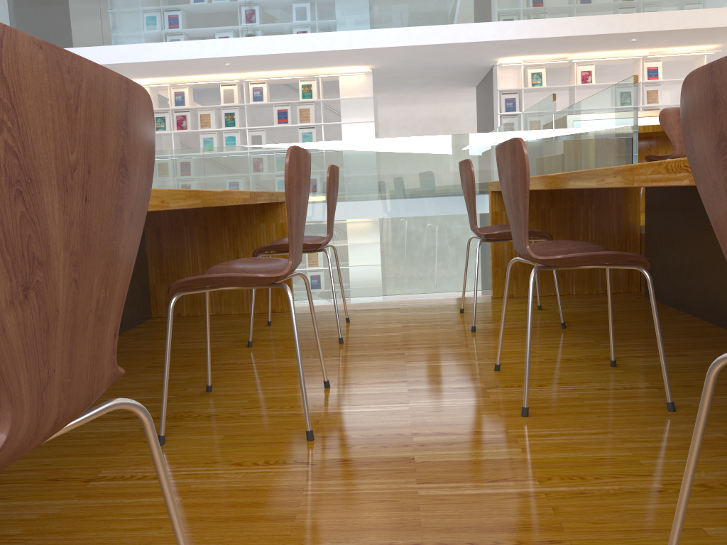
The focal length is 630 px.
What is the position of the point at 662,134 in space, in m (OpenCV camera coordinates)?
(2.19, -1.01, 4.62)

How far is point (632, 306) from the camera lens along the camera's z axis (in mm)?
2903

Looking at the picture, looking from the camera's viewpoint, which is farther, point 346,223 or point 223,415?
point 346,223

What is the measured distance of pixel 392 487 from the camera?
123 cm

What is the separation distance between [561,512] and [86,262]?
92 centimetres

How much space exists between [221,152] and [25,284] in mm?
7830

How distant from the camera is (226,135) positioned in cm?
905

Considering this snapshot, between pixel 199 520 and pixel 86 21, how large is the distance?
8222mm

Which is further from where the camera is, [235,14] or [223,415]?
[235,14]

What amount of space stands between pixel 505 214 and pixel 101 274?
2.85m

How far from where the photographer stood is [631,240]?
3.23m

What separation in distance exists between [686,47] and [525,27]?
2611 mm

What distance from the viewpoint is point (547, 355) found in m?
2.13

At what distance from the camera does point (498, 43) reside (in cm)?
775

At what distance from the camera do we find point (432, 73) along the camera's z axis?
9.48 metres

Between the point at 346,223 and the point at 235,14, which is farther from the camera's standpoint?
the point at 235,14

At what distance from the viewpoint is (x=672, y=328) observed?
2.43 metres

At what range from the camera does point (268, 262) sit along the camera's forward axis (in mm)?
1824

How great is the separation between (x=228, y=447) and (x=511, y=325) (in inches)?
58.9

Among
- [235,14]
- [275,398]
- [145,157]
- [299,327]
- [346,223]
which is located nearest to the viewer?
[145,157]

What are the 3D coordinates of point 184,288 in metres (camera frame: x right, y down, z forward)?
(-0.47, 0.04, 1.64)

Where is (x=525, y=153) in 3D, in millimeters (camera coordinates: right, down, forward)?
(387, -285, 1510)

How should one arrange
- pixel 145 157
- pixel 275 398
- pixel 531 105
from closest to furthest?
pixel 145 157
pixel 275 398
pixel 531 105
